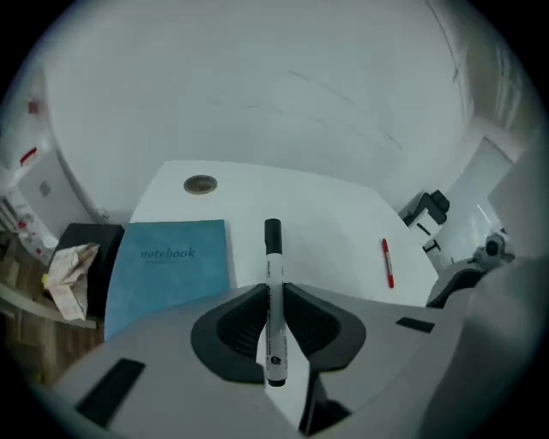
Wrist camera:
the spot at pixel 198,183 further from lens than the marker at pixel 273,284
Yes.
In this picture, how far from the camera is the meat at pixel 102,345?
Meat not found.
